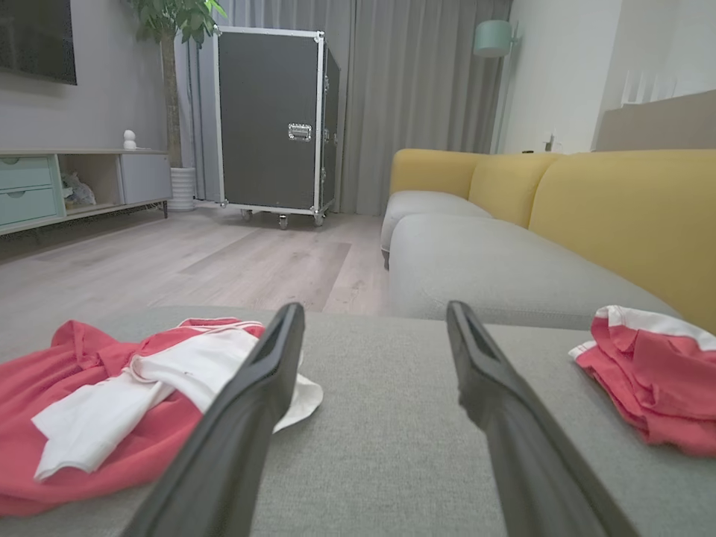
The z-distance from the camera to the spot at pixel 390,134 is 3624 mm.
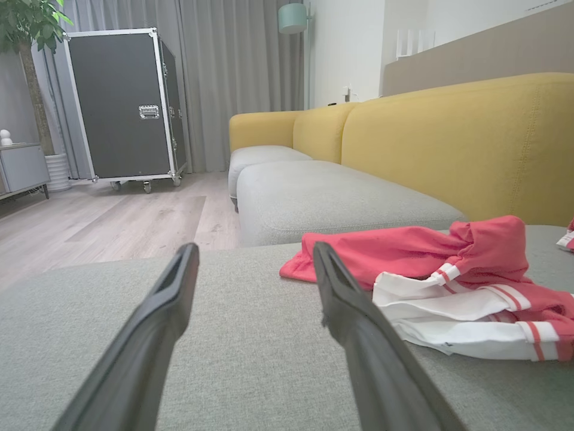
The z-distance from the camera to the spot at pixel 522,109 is 727 mm.
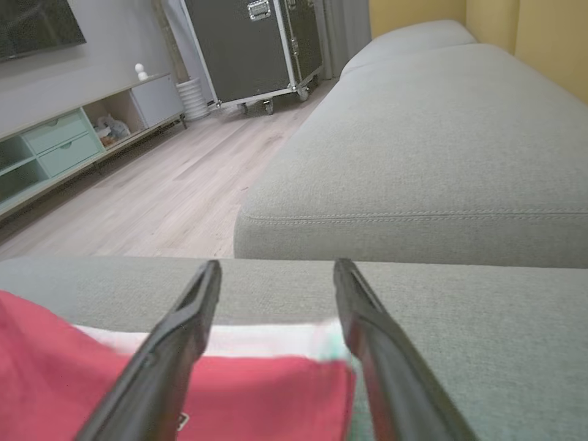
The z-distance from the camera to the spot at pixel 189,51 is 3311 mm.
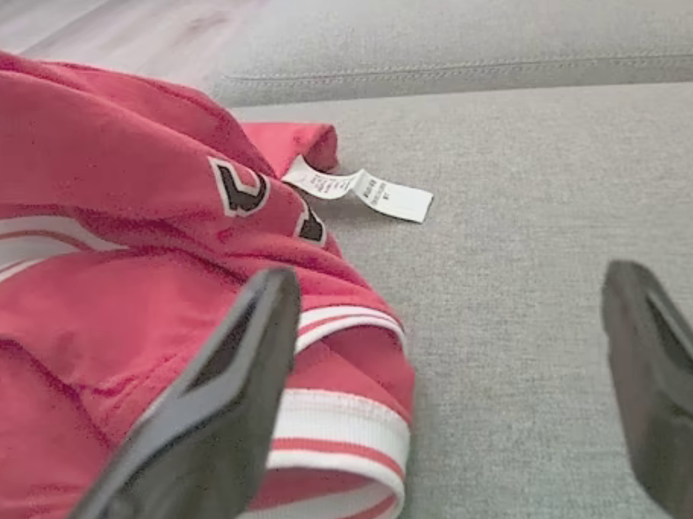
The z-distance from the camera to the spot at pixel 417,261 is 288 mm.
